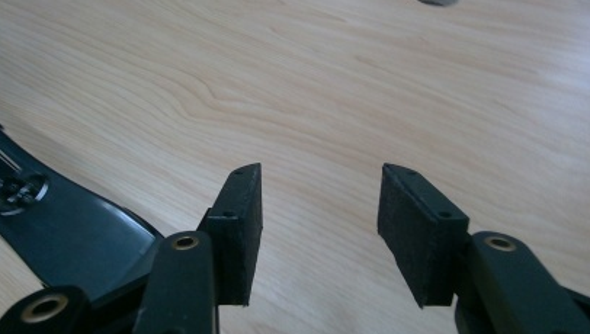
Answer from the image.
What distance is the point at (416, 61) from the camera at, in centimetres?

28 centimetres

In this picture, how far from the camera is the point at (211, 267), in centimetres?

6 centimetres

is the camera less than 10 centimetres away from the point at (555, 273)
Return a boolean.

false

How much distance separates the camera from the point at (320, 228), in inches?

7 inches

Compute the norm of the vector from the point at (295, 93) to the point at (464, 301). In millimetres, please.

204 millimetres

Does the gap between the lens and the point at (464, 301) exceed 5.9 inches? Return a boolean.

false

